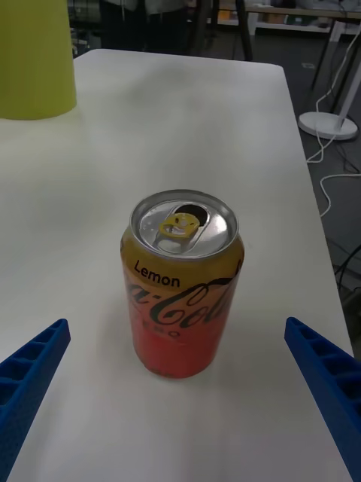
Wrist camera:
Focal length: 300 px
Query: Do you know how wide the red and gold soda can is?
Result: 59 millimeters
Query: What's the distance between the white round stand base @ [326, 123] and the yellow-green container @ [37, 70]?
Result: 2583 millimeters
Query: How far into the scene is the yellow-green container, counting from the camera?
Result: 489 millimeters
